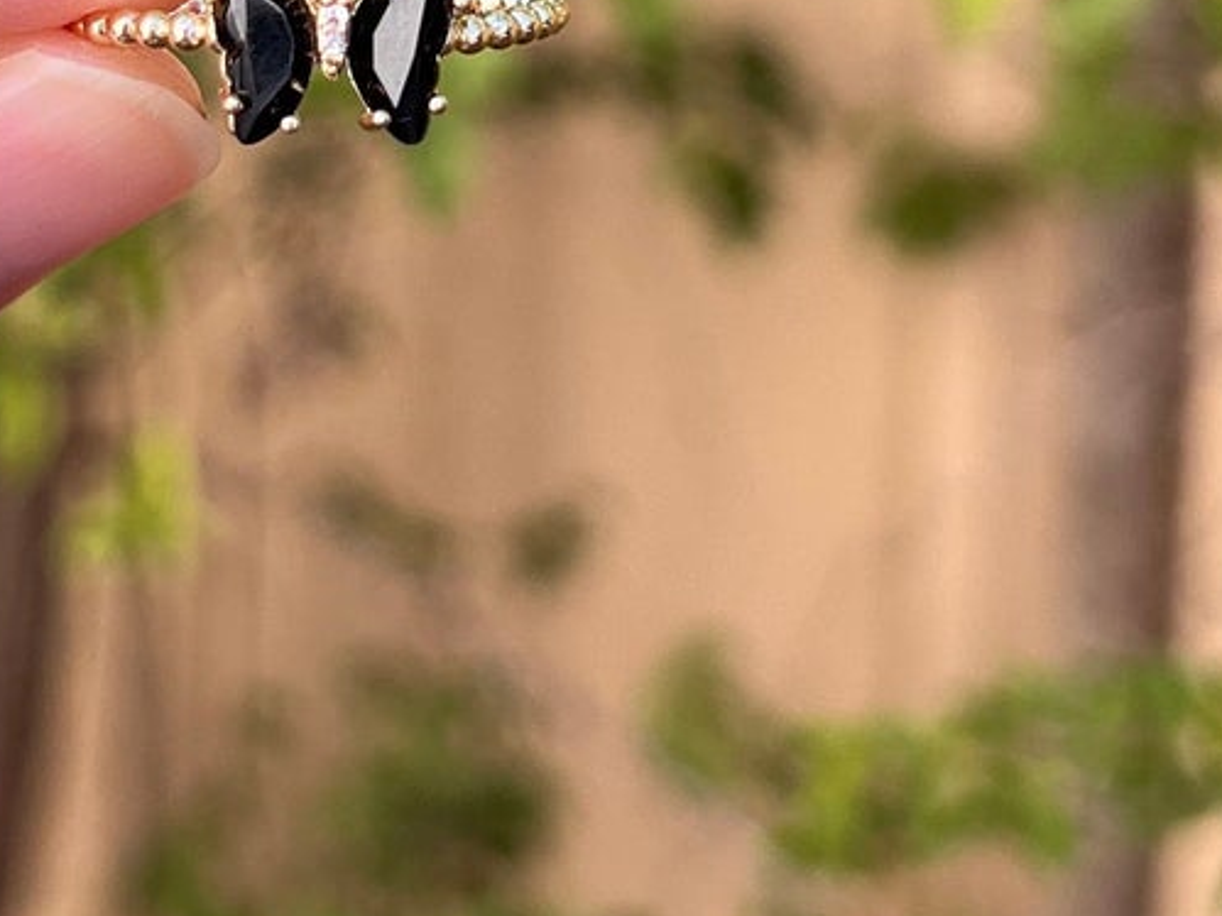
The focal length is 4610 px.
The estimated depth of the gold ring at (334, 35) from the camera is 18.0 cm.
